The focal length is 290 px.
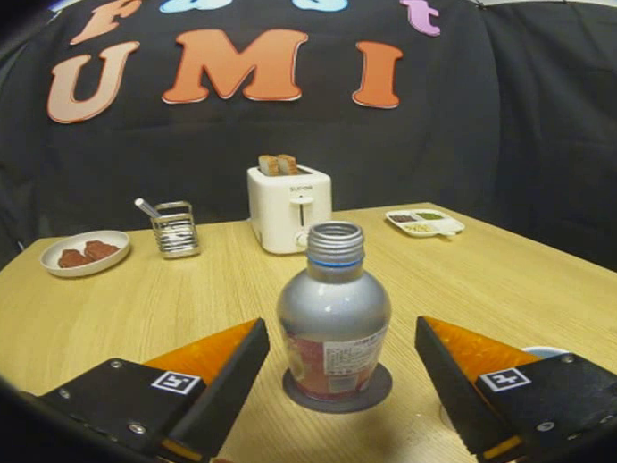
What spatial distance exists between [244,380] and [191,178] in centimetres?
57.3

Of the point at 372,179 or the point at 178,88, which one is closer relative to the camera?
the point at 178,88

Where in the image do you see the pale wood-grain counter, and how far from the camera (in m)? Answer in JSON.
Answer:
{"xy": [522, 291], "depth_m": 0.312}

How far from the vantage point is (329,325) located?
5.48 inches

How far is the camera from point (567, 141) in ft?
1.760

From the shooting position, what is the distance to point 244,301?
1.099ft

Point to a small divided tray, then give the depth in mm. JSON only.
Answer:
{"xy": [424, 223], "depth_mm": 538}

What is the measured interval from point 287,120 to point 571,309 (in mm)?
650

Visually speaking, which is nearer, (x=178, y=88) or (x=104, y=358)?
(x=104, y=358)

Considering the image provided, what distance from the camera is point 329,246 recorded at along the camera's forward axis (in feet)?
0.451

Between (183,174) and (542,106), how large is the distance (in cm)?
99.4

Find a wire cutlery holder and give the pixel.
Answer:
(174, 229)

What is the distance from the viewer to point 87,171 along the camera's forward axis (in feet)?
1.717

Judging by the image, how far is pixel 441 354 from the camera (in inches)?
4.19

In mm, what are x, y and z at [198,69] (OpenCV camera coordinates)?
(-241, -388, 498)

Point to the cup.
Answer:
(545,353)

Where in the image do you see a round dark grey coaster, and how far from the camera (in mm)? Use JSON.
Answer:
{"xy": [337, 400], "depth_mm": 186}

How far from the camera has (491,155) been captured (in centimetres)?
78.9

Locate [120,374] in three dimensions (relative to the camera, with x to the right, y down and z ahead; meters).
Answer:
(-0.071, 0.061, 0.079)

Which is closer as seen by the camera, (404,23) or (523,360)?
(523,360)

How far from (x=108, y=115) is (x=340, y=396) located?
2.303ft

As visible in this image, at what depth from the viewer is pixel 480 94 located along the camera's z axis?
69.3 centimetres
